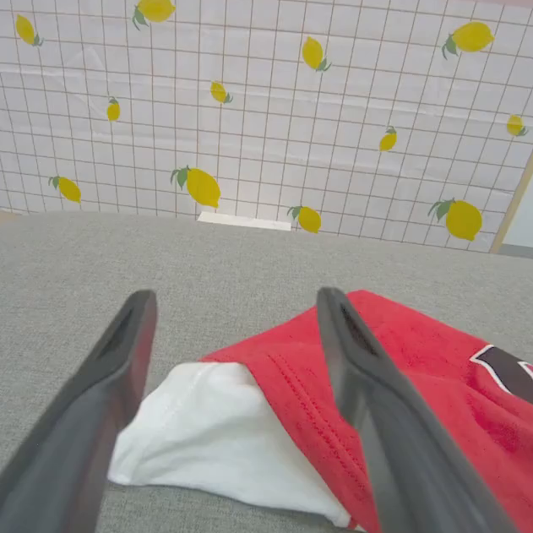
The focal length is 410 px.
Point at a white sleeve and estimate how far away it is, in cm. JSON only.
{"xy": [206, 431], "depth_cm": 19.7}
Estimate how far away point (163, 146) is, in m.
0.916
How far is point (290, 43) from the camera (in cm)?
77.5
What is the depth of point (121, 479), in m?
0.195
